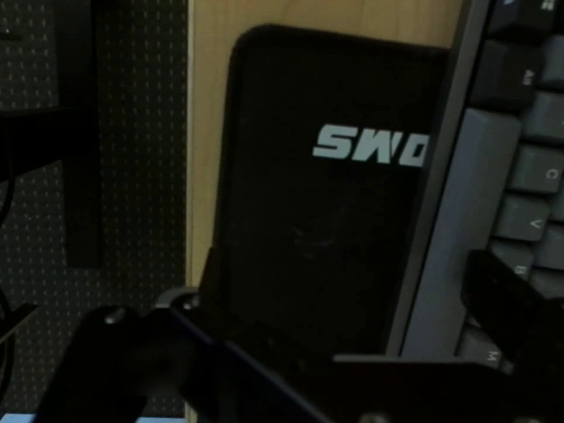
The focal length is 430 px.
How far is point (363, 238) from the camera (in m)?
0.19
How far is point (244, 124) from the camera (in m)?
0.18
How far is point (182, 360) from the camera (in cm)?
11.4
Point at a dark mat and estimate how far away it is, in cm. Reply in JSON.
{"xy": [312, 205], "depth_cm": 18.9}
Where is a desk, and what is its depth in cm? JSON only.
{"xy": [207, 117], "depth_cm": 18.0}
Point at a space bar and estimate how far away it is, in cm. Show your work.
Pixel: (462, 230)
Endpoints: (433, 230), (485, 244)
Size in pixels = √((485 - 433)² + (244 - 230)²) = 54 px
Actual size ≈ 2.0 cm
Distance from the camera = focal length × actual size / size in pixels = 430 × 2.0 / 54 = 15.9 cm
